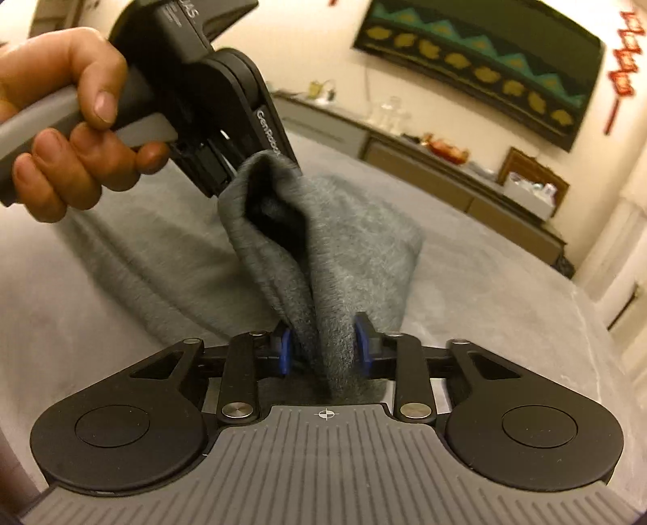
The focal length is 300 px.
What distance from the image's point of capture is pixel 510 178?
50.14 inches

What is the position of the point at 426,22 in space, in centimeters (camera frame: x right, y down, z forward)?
(56.9, -139.8, 128.4)

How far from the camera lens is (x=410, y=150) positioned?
151.0 centimetres

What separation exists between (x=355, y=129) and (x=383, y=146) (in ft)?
0.764

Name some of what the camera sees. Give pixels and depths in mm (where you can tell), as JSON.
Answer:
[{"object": "dark wall hanging", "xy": [477, 61], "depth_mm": 1277}, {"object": "low cabinet", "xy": [465, 190], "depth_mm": 1384}, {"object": "bed cover", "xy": [505, 291]}]

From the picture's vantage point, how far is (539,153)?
140.0cm

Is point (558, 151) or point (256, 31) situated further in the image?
point (256, 31)

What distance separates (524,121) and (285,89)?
158.2 cm

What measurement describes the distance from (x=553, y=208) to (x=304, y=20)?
1.965m

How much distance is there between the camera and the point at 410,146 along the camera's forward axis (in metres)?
1.514

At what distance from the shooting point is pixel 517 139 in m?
1.437

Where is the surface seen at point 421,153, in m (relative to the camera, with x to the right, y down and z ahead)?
(0.492, -0.578, 1.489)

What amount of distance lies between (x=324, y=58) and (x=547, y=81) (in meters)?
1.413

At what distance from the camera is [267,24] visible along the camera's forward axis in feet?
5.627

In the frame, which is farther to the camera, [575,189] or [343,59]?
[343,59]

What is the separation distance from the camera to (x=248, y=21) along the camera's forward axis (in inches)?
68.89

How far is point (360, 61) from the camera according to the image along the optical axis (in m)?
1.616

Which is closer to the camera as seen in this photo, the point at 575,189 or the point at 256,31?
the point at 575,189
